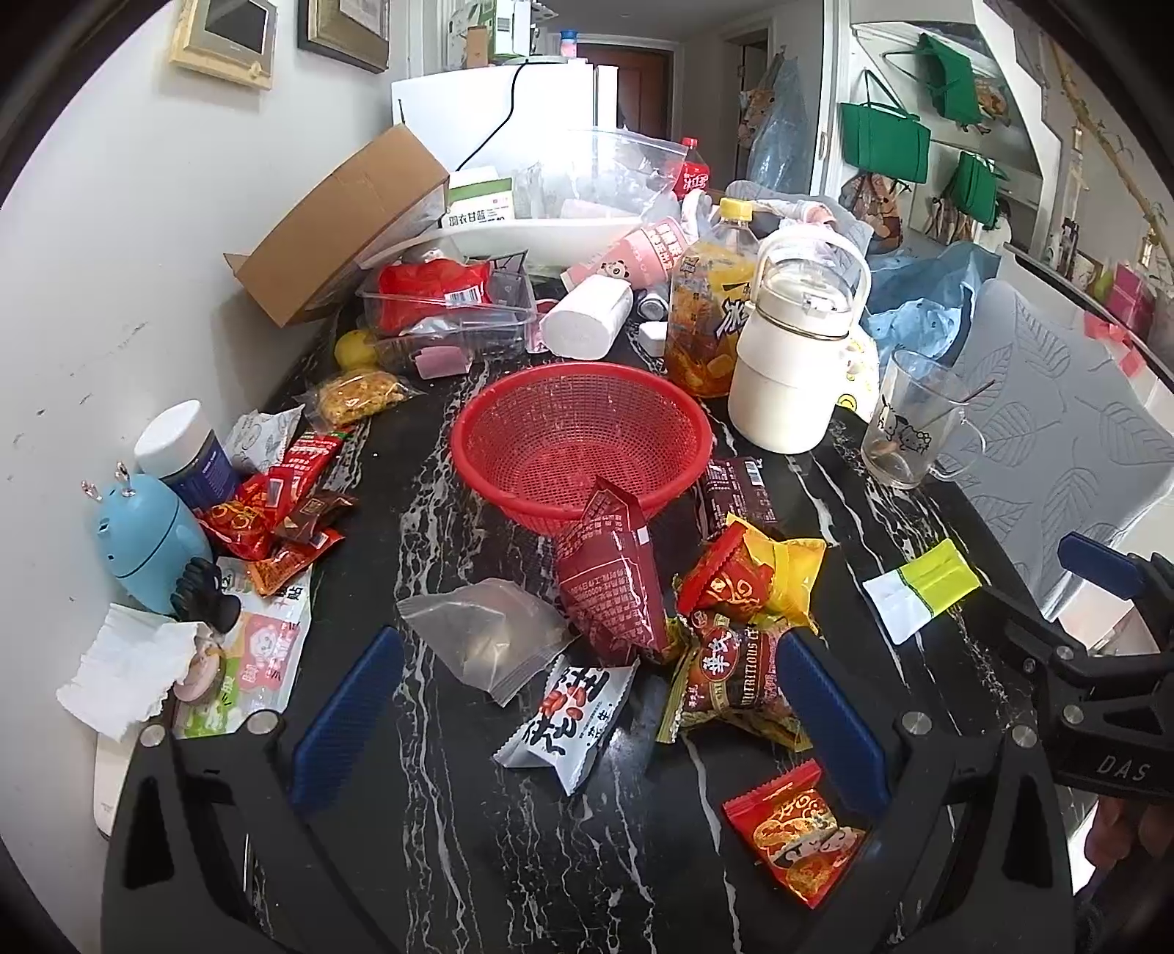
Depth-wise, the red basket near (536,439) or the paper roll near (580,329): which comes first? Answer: The red basket.
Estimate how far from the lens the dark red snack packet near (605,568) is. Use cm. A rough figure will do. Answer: About 20 cm.
